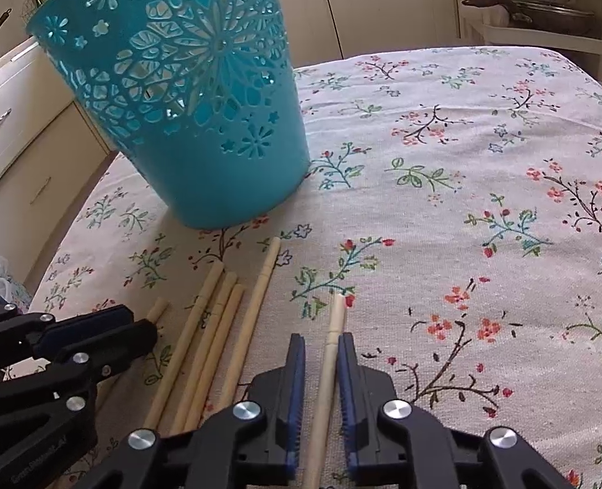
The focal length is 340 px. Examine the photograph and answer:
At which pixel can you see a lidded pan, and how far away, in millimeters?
(539, 15), 484 millimeters

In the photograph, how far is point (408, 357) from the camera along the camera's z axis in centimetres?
11.6

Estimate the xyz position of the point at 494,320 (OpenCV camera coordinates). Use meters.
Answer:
(0.074, 0.029, 0.114)

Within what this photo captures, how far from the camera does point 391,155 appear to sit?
19.6 centimetres

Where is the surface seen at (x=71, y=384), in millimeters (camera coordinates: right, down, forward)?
(-84, 48, 94)

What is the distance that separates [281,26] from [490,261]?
15.0 cm

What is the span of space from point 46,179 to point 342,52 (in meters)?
1.161

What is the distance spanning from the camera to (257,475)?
0.065m

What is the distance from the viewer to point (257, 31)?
130 millimetres

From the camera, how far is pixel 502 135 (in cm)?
18.1

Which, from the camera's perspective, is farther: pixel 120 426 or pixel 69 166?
pixel 69 166

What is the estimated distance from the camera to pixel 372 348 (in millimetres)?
123

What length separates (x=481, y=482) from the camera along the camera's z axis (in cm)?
5.6

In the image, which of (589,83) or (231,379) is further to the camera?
(589,83)

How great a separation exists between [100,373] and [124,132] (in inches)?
4.28

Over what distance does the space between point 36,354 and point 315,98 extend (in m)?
0.271

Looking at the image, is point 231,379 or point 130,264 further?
point 130,264

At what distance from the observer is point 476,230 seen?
143 mm
